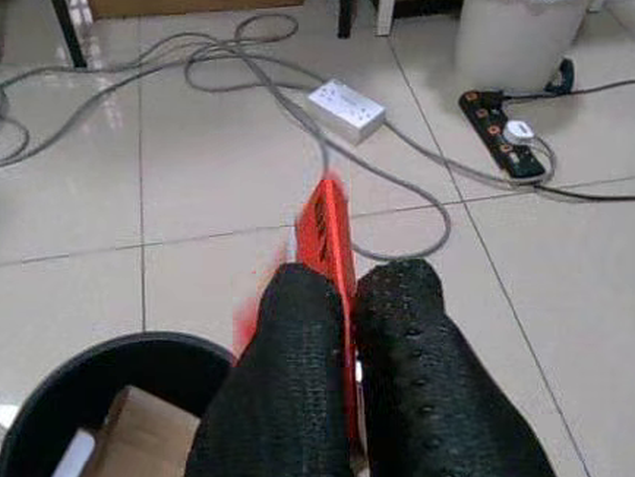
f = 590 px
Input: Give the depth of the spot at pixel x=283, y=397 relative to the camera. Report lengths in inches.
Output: roughly 2.4 in
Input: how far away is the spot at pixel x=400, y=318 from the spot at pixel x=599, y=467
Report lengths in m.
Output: roughly 0.818 m
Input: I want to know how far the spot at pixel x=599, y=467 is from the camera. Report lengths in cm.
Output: roughly 75.9 cm
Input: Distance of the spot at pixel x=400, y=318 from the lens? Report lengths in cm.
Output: roughly 7.4 cm
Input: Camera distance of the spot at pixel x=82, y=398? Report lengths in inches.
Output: roughly 23.5 in
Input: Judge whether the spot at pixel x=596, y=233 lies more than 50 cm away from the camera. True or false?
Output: true
